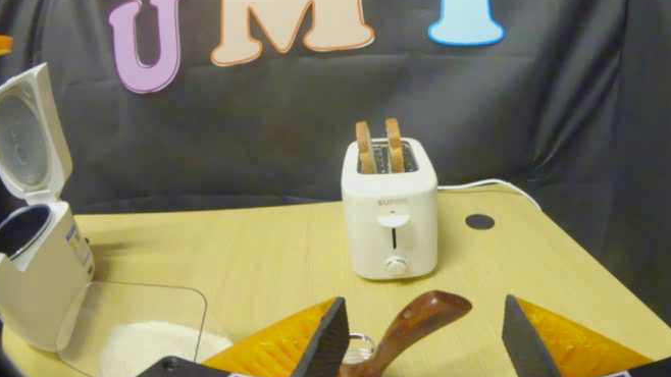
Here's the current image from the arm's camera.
Operator: How far is the toaster @ (390, 222) from me, looking through this camera? Reply in plain English.
Robot: The toaster @ (390, 222) has a depth from the camera of 390 millimeters.
Operator: What's the depth of the spot at pixel (662, 211) in this frame? Reply in plain English.
Robot: The spot at pixel (662, 211) is at a depth of 462 millimeters.
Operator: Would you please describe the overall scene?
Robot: A white toaster holding two slices of bread stands on a light wooden table, with a white appliance with its lid open on the left. A curved, glossy brown handle and gripper fingers with orange-yellow parts are in the foreground. Behind the table hangs a dark sheet with large colourful letters on it.
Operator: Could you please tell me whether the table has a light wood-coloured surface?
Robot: Yes, the table has a light wood-coloured surface.
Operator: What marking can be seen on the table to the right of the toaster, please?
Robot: A dark round spot
